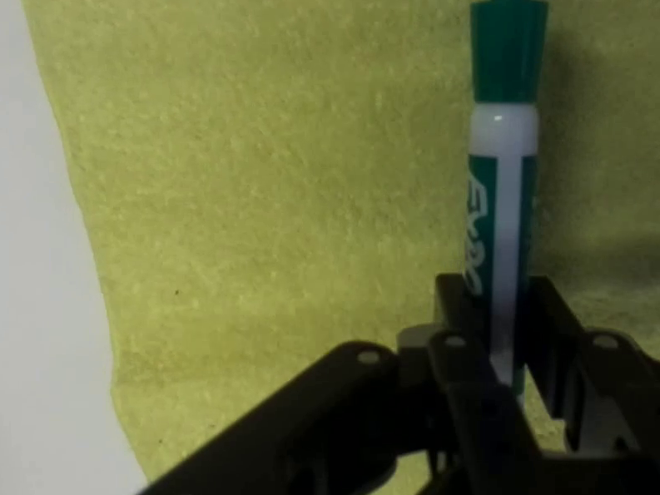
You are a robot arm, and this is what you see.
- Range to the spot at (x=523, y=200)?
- 149 millimeters.
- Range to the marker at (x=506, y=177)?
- 148 millimeters.
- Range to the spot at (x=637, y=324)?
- 178 millimeters.
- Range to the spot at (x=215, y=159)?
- 216 millimeters.
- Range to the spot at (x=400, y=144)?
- 192 millimeters.
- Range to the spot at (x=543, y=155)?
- 178 millimeters.
